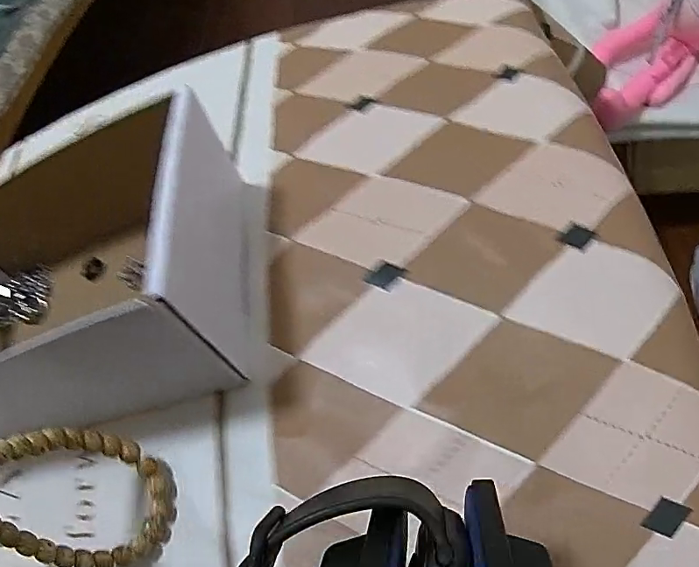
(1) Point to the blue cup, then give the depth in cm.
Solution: no blue cup in view
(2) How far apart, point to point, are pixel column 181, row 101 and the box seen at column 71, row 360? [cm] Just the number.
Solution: 11.5
